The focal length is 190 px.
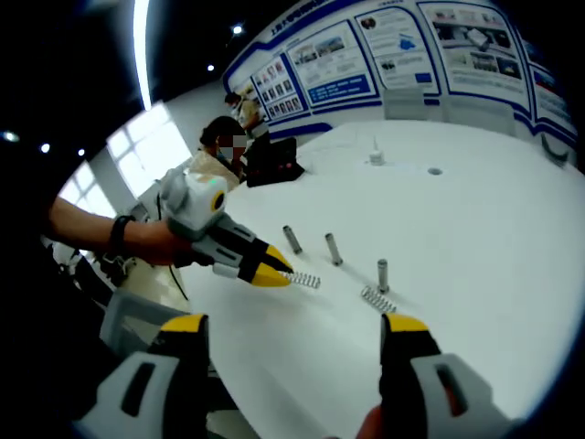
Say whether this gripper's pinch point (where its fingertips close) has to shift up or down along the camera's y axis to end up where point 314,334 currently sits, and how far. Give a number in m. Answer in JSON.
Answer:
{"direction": "down", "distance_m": 0.073}

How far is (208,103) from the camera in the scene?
355.9cm

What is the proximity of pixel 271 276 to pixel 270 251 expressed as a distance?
1.62 inches

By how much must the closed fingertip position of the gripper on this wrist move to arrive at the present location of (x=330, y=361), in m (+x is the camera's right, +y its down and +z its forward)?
(0.036, 0.093, 0.053)

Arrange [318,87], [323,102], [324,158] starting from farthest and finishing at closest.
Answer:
[323,102] > [318,87] > [324,158]

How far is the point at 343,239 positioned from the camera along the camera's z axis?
0.33m

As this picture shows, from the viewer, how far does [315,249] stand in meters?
0.33

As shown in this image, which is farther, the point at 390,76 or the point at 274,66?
the point at 274,66

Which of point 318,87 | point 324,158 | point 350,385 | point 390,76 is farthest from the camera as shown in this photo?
point 318,87

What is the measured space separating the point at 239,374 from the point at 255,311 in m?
0.10

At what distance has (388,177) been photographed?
423mm

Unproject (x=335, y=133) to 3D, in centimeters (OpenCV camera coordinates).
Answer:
(21.5, -49.4, 92.1)

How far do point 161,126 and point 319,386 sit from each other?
4.84 meters

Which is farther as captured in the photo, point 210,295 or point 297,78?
point 297,78

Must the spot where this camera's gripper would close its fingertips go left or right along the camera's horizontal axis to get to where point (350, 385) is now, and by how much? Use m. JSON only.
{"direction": "right", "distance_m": 0.055}

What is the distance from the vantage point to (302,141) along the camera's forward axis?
322.8 cm

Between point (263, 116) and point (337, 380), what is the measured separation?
413.1 centimetres

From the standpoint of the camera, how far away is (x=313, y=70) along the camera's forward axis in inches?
76.57

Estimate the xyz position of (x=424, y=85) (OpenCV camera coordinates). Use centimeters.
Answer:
(127.4, -139.6, 117.2)

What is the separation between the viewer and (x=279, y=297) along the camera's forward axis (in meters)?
0.28

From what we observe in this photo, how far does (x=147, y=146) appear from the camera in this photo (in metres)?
3.02

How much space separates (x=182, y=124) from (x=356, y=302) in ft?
15.69

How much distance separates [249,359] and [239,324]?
6.5cm

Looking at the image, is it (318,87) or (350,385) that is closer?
(350,385)

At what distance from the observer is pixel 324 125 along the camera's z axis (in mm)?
2605

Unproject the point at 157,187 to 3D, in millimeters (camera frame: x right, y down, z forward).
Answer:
(-3099, -876, 3447)

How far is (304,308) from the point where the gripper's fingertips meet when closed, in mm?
135
